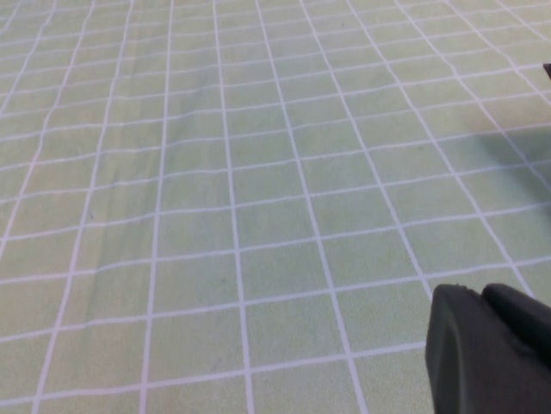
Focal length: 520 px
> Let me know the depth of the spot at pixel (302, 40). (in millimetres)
507 millimetres
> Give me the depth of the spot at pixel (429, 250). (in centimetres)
28.7 centimetres
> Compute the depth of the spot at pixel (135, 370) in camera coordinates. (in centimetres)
25.0 centimetres
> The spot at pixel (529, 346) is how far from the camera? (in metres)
0.083 metres
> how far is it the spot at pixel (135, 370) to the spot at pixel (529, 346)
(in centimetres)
20.5 centimetres
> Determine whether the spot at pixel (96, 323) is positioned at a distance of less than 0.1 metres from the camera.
no
